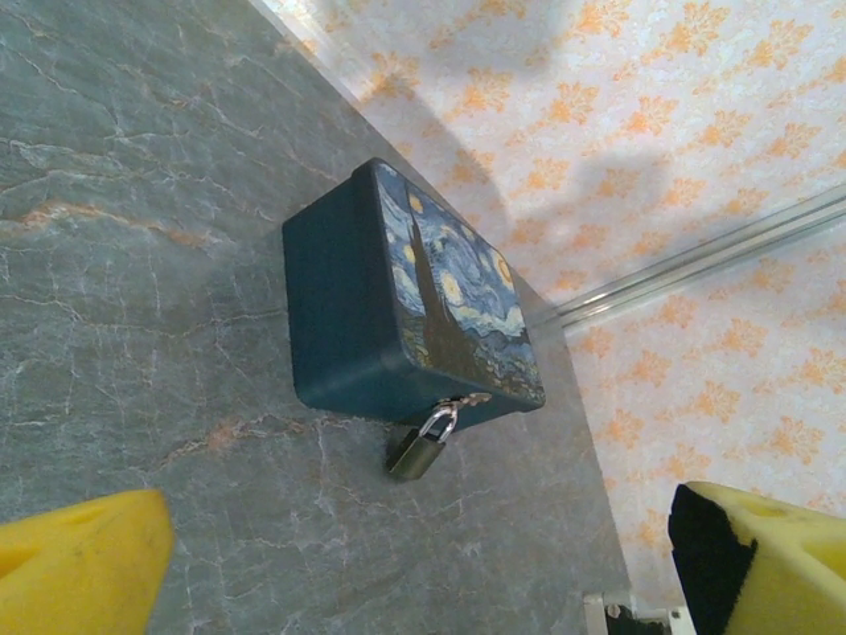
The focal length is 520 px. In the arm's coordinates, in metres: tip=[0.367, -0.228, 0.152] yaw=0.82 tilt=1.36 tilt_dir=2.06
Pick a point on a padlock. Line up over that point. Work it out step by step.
Padlock: pixel (418, 450)
Where the gripper would land: (39, 616)
Offset right in the picture ≈ 0.155 m
Offset up in the picture ≈ 0.113 m
Picture right, in the arm's axes = (cos(yaw), sin(yaw)) = (cos(0.82), sin(0.82)) = (0.682, 0.731)
Picture up, in the arm's axes = (-sin(yaw), cos(yaw)) = (-0.731, 0.682)
Move = offset right × picture right + offset up × picture up = 0.155 × (0.682, 0.731) + 0.113 × (-0.731, 0.682) = (0.023, 0.190) m
New position = tip + move = (0.367, -0.228) + (0.023, 0.190) = (0.390, -0.038) m
Distance to move = √(0.023² + 0.190²) = 0.191 m
Lined up to begin with (within 0.02 m)? 0.191 ≥ 0.02, so no
